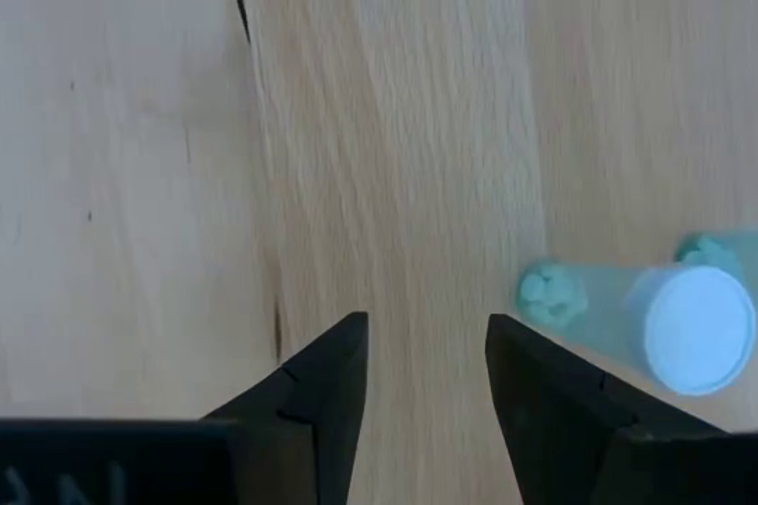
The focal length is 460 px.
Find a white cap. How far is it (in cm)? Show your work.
Position in the image: (688, 303)
Edges: (688, 268), (695, 394)
Apparent span = √((695 − 688)² + (394 − 268)²) = 126 px
Physical span ≈ 2.6 cm
Depth = focal length × physical span / apparent span = 460 × 2.6 / 126 = 9.5 cm
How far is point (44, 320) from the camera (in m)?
0.168
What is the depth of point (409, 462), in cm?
14.8
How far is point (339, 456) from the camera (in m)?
0.075
